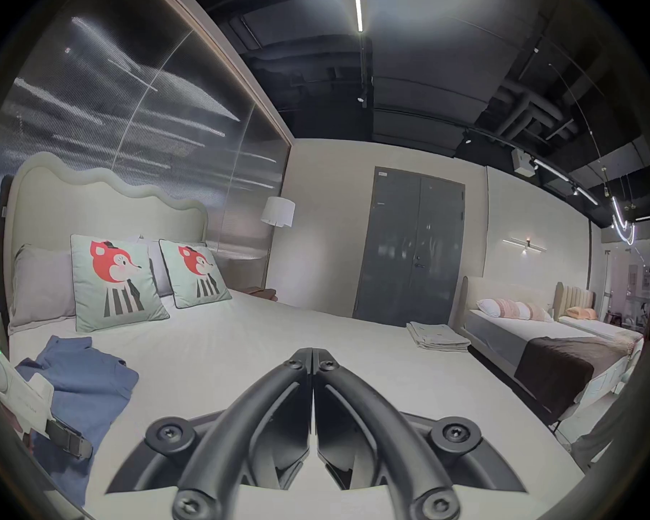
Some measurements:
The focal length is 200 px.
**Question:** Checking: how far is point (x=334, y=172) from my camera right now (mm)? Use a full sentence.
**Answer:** Along the camera's viewing axis, point (x=334, y=172) is 2905 millimeters out.

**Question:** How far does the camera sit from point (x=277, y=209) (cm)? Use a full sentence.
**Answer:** Looking through the camera, point (x=277, y=209) is about 218.6 centimeters away.

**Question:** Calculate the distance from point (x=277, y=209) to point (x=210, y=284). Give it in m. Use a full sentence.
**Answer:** The distance from point (x=277, y=209) to point (x=210, y=284) is 1.342 meters.

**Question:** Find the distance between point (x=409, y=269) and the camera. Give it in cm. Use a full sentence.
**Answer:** The range from the camera to point (x=409, y=269) is 270.5 centimeters.

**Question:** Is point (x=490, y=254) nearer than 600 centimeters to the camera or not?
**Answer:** yes

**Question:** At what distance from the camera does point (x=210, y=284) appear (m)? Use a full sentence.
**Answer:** The z-distance from the camera to point (x=210, y=284) is 1.051 meters.

